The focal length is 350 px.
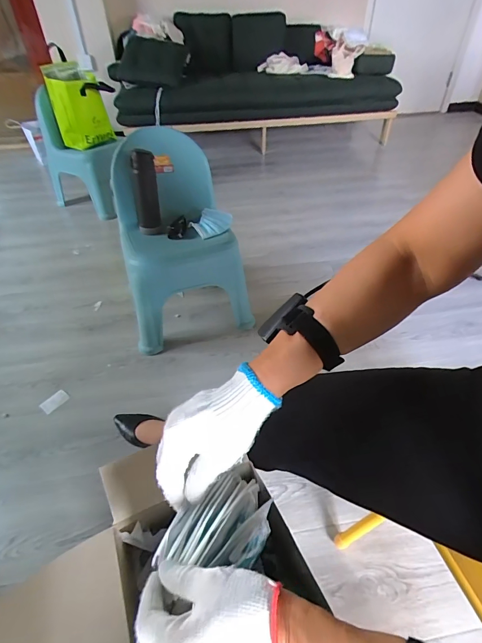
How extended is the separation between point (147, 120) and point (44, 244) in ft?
4.065

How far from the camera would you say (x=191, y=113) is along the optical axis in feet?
7.619

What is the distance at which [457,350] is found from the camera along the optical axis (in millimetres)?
1163

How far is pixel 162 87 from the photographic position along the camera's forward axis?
7.537 ft

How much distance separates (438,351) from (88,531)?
1126 mm

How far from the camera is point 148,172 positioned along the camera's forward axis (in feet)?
3.300

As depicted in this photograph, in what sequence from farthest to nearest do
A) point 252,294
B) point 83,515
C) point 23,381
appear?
point 252,294 > point 23,381 > point 83,515

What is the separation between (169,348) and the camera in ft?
3.795

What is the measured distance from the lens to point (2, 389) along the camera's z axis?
3.427ft

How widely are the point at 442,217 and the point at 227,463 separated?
11.67 inches

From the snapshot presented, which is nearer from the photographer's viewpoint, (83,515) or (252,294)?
(83,515)

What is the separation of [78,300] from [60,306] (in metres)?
0.073

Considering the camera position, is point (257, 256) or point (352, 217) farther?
point (352, 217)

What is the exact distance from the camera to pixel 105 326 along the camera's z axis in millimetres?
1246

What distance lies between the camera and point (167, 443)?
1.130 feet

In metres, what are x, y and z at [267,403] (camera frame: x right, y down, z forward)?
(0.027, 0.081, 0.345)

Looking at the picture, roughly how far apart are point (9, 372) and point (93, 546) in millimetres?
864

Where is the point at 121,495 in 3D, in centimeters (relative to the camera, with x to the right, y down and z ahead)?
(-15.3, 22.3, 44.6)

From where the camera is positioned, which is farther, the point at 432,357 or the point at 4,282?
the point at 4,282

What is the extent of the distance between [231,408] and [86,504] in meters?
0.660

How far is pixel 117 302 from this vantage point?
134.4 cm

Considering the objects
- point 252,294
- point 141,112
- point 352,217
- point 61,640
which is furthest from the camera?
point 141,112

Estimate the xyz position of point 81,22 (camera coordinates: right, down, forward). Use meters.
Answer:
(-0.939, -1.756, 2.051)
